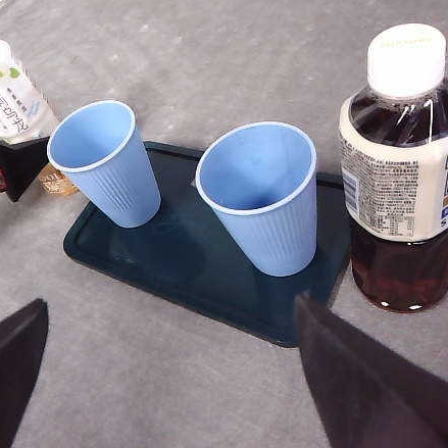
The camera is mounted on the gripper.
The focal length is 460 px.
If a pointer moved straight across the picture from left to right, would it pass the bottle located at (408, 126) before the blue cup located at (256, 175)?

no

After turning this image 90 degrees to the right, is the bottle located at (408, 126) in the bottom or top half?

bottom

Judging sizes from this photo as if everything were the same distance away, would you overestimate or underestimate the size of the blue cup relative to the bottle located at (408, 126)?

underestimate

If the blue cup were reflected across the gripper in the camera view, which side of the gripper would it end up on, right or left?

left

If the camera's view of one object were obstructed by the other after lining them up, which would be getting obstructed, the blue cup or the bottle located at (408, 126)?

the blue cup

